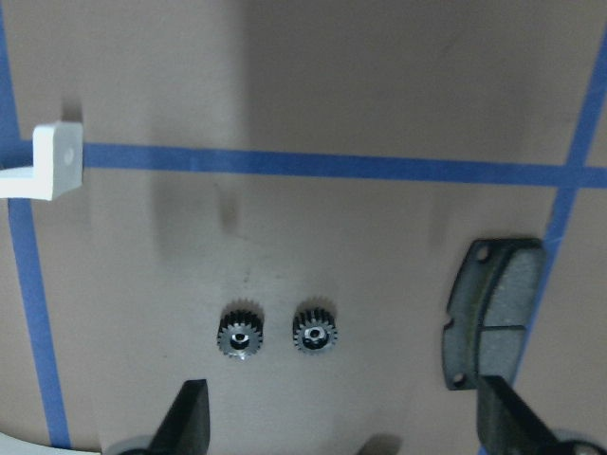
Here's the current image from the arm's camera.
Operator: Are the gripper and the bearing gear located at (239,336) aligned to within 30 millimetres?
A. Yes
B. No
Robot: B. No
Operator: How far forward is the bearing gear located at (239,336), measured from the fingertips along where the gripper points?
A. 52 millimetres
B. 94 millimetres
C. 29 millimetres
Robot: A. 52 millimetres
